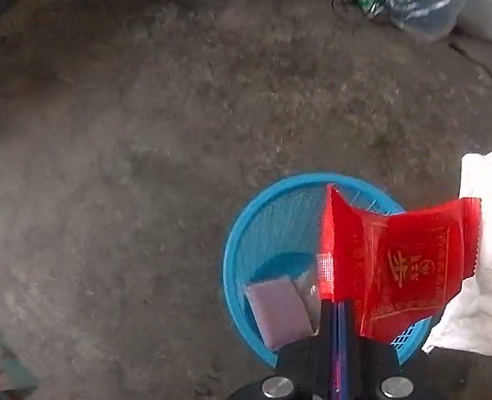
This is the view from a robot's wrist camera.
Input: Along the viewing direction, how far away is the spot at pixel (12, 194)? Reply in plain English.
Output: Estimated at 65.1 centimeters.
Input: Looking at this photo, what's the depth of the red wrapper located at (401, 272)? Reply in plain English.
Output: That's 12.8 centimeters.
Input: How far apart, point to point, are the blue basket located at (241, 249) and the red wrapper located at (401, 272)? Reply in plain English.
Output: Close to 32.5 centimeters.
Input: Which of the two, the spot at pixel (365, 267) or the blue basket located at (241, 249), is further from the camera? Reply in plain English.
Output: The blue basket located at (241, 249) is further.
